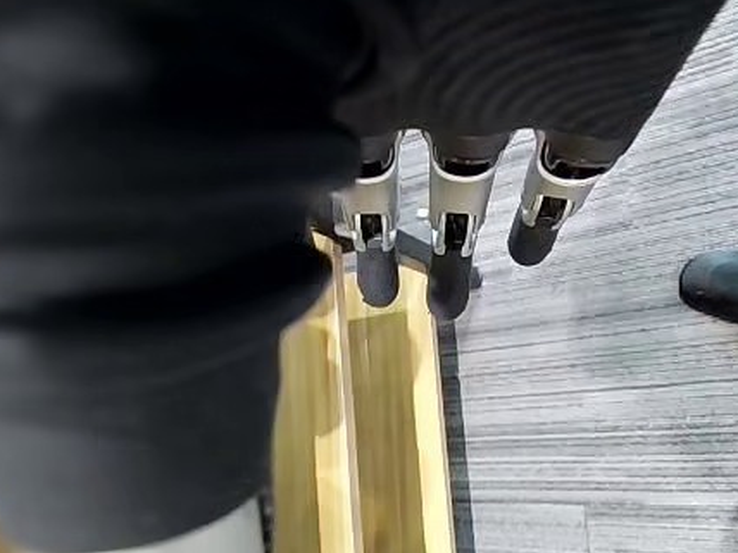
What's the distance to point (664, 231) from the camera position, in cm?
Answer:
Depth: 53.3cm.
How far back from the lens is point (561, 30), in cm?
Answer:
Approximately 7.0cm.
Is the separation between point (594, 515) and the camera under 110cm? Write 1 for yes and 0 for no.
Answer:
1
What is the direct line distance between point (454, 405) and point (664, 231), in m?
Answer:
roughly 0.313m
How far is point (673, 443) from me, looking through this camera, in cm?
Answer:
That's 49.6cm.
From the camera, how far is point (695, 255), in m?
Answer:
I'd estimate 0.514m.
